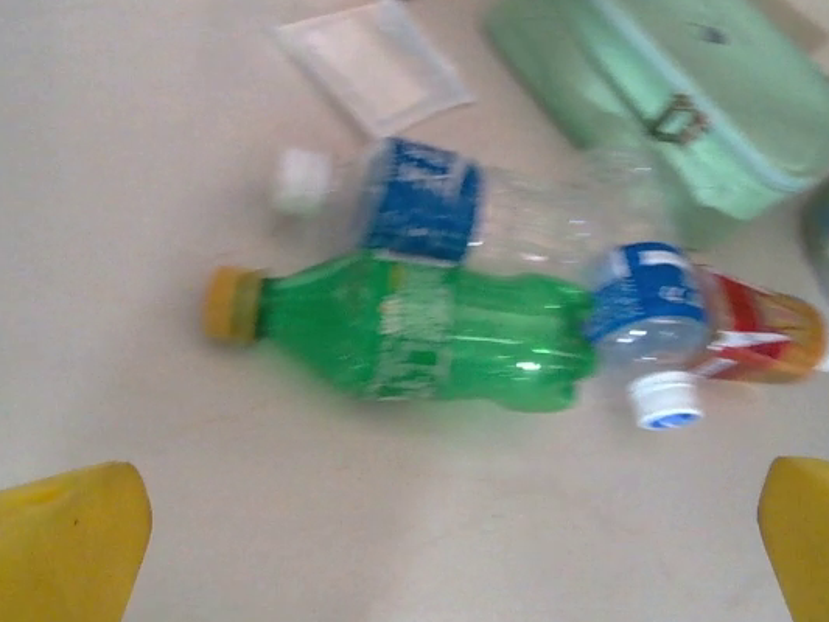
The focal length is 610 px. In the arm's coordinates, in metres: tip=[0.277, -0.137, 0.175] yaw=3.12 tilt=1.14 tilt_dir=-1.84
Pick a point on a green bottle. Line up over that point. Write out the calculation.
Green bottle: at (391, 328)
Going straight down, the gripper lands at: (232, 611)
Gap right in the image ≈ 0.030 m
Gap up in the image ≈ 0.091 m
Image right, in the arm's axes = (cos(yaw), sin(yaw)) = (cos(3.12), sin(3.12)) = (-1.000, 0.022)
Image up, in the arm's axes = (-sin(yaw), cos(yaw)) = (-0.022, -1.000)
Move = gap right × image right + gap up × image up = 0.030 × (-1.000, 0.022) + 0.091 × (-0.022, -1.000) = (-0.032, -0.090) m
Target = tip + move = (0.277, -0.137) + (-0.032, -0.090) = (0.245, -0.227) m
Distance to move = √((-0.032)² + (-0.090)²) = 0.096 m
Lined up before the move (within 0.02 m)? 0.096 ≥ 0.02, so no
